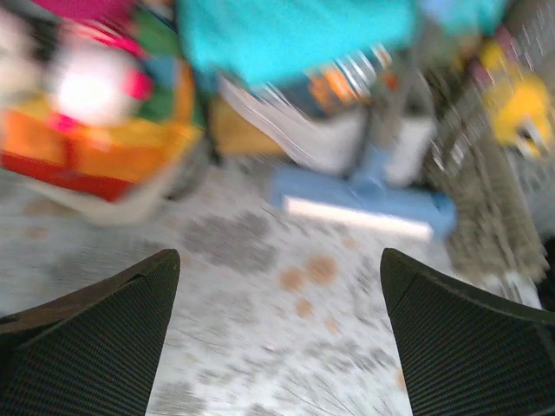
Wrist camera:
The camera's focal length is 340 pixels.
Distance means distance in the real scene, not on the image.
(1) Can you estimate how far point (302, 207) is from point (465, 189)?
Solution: Approximately 8 in.
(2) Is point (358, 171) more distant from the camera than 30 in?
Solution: no
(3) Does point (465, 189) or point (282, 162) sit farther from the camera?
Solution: The more distant is point (282, 162).
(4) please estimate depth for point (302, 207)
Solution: I'd estimate 17 in.
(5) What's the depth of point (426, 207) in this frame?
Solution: About 15 in from the camera.
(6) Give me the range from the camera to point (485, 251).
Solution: I'd say 15 in.
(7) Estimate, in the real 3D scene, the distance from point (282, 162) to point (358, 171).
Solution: Approximately 5 in.
